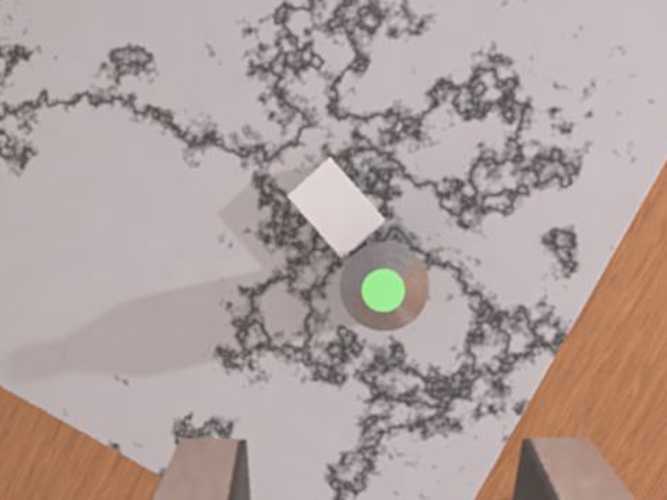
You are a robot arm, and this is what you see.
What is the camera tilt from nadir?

5 degrees

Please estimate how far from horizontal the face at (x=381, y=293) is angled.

0 degrees

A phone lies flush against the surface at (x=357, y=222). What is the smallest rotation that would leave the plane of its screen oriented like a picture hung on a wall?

90 degrees

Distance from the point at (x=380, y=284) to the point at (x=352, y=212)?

5 inches

